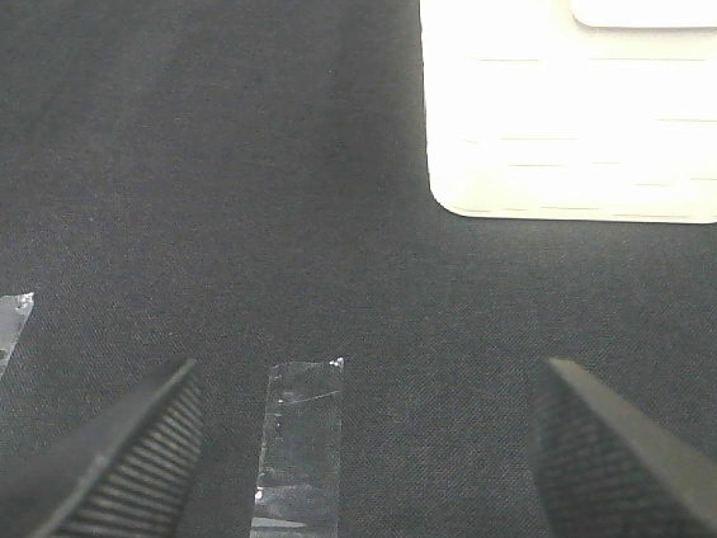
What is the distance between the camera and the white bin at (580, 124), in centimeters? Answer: 35.1 centimeters
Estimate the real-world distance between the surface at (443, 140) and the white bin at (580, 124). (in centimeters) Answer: 7.9 centimeters
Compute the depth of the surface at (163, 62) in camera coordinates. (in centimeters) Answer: 55.2 centimeters
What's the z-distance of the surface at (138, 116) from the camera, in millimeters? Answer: 512 millimeters
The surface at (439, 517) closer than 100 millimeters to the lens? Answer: nope
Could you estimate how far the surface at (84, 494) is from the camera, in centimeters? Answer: 7.5 centimeters
